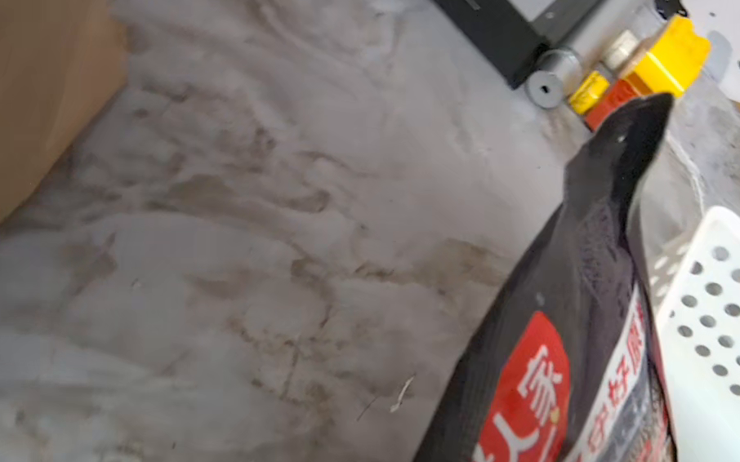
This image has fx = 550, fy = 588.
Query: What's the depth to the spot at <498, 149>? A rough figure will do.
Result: Its depth is about 12 inches.
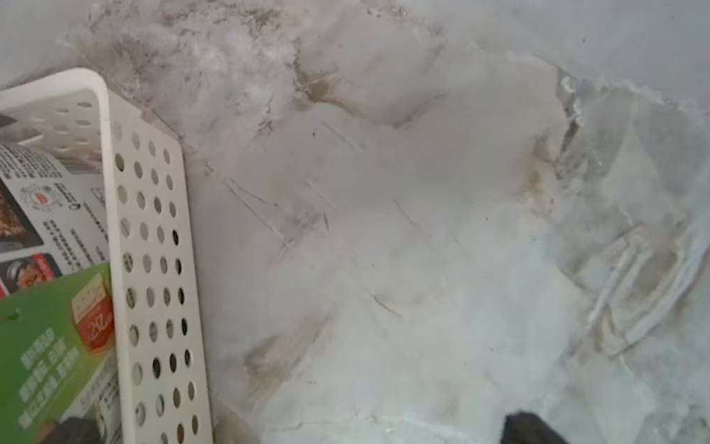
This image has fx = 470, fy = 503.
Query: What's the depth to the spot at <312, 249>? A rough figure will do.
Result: Its depth is about 10 inches.
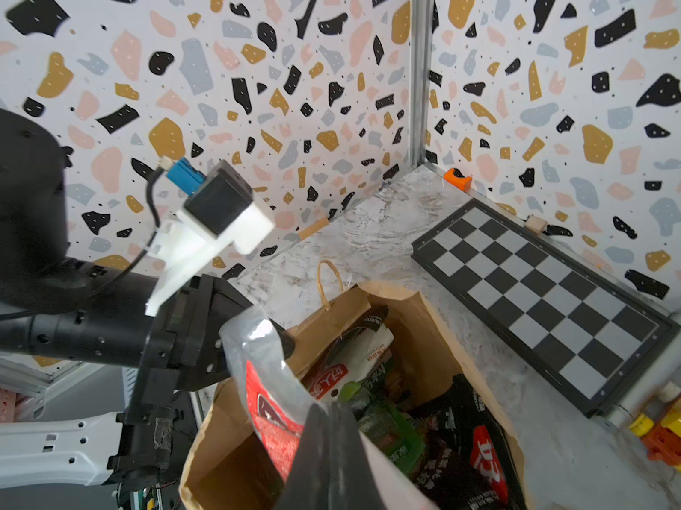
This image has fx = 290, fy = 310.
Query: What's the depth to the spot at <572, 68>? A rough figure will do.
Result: Its depth is about 17 inches.
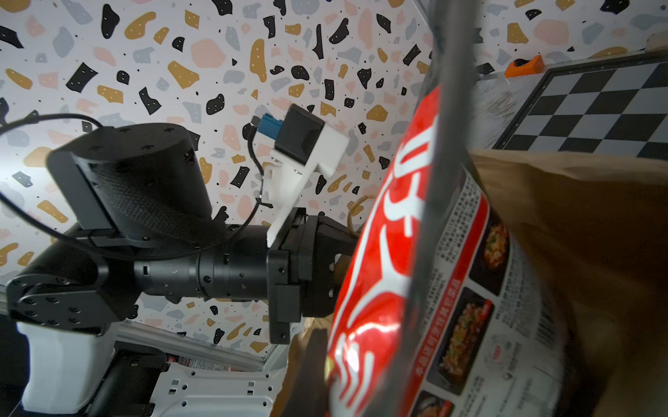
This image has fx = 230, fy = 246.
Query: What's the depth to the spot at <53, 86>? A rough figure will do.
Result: Its depth is about 16 inches.
